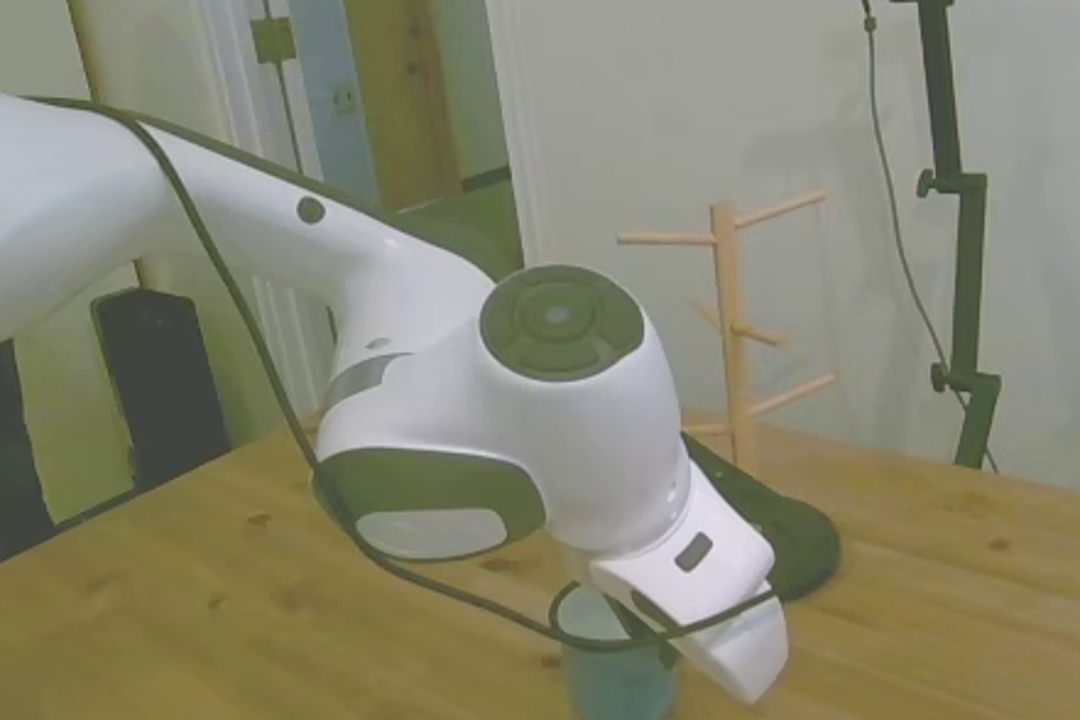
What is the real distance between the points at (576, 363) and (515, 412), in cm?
3.6
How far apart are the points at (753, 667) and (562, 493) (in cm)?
14.9
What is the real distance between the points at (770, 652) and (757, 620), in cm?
2.4
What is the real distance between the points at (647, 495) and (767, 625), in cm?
10.4
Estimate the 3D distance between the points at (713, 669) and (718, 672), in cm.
0.4
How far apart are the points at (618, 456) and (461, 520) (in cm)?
7.6
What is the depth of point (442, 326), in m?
0.47
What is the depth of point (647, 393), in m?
0.42
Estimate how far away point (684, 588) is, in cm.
47.2
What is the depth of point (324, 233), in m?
0.49
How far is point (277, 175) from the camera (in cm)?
47.7
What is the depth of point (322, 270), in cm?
50.2
